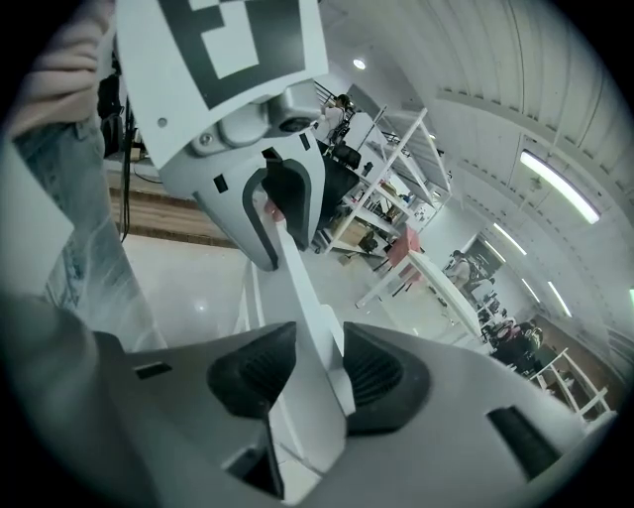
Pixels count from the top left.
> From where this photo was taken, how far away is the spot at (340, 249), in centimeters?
Approximately 227.2 centimeters.
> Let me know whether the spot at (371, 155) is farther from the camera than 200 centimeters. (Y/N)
Y
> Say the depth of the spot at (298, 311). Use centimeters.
About 11.9 centimeters.
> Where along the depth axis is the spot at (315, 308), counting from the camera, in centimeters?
The camera is 12.0 centimeters from the spot at (315, 308).
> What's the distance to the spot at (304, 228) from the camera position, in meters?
About 0.147 meters.
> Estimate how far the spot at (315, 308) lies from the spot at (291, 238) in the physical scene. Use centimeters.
Best guess: 7.8 centimeters.
